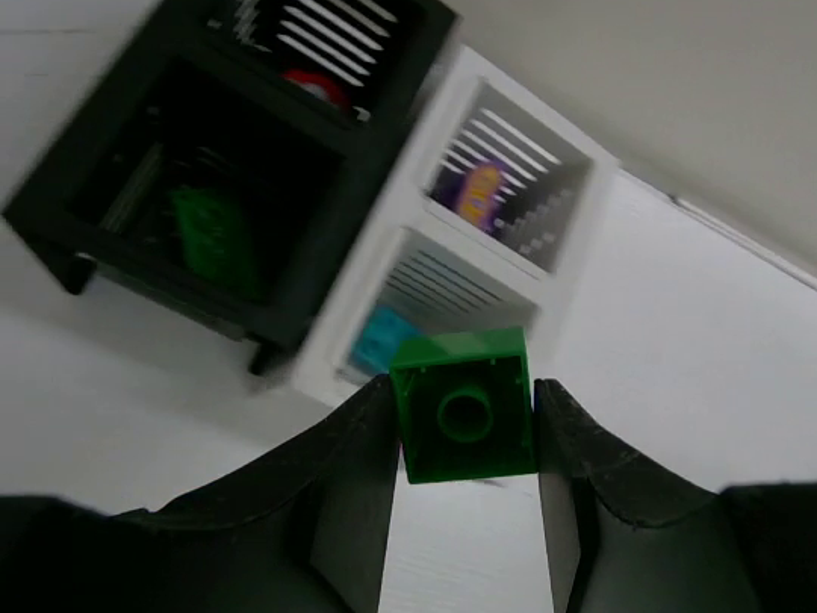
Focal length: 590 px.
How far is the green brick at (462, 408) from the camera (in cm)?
14.5
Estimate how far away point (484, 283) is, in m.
0.288
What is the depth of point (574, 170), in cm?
33.0
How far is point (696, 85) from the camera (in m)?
0.424
